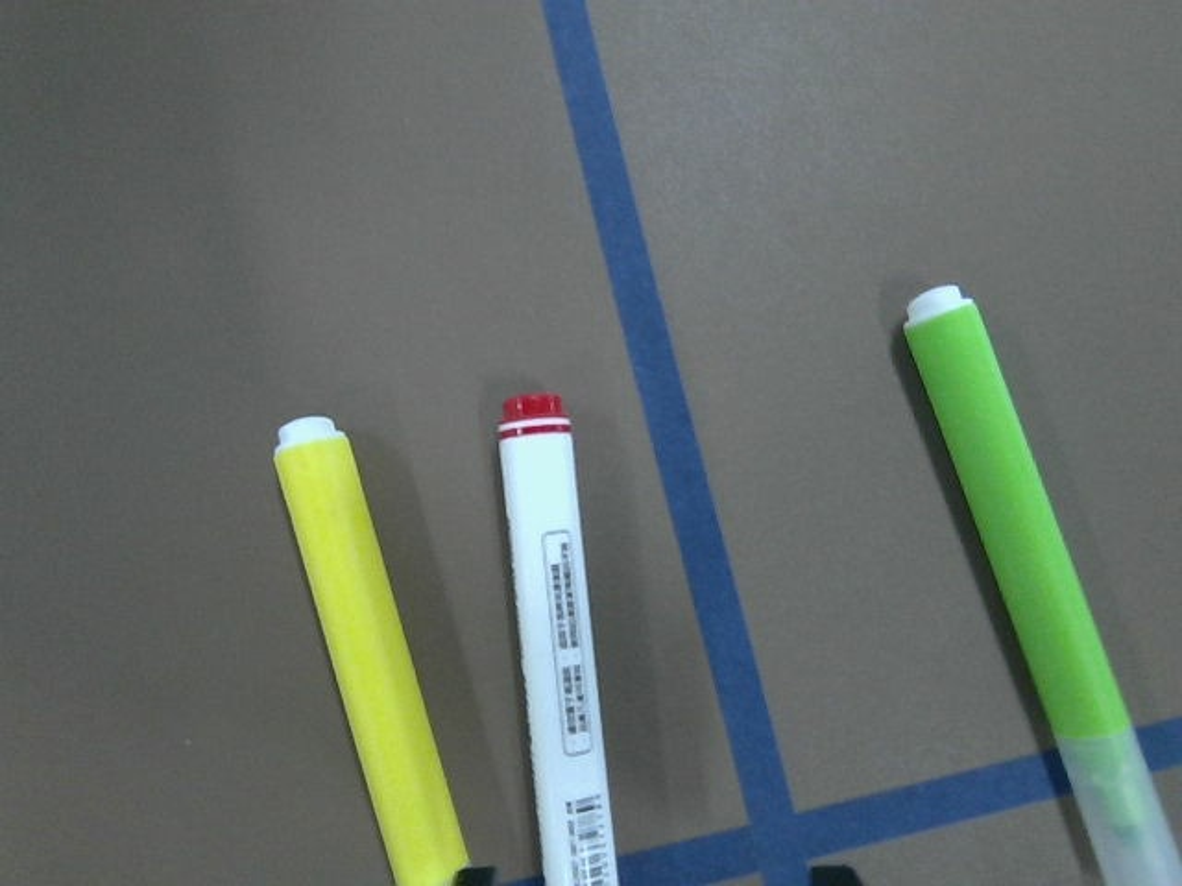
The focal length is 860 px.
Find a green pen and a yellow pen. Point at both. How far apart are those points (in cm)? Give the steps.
Green pen: at (946, 333), depth ~ 18.0 cm
Yellow pen: at (314, 453), depth ~ 17.7 cm
Gap in the image plane ~ 13.4 cm
Depth gap = 18.0 - 17.7 = 0.3 cm
Distance = sqrt(gap in the image plane**2 + depth gap**2) = sqrt(13.4**2 + 0.3**2) = 13.4 cm
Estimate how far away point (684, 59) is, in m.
0.199
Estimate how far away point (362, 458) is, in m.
0.191
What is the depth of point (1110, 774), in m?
0.173
